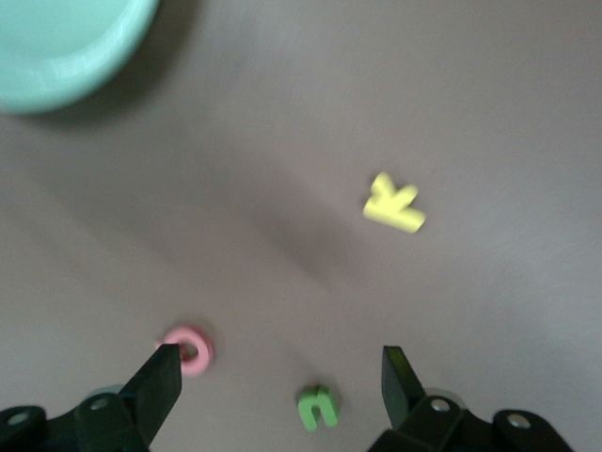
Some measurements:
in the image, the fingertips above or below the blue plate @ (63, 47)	below
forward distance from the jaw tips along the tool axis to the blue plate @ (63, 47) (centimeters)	7.3
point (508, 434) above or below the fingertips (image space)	below
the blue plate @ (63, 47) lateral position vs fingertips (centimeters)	left by 13.8
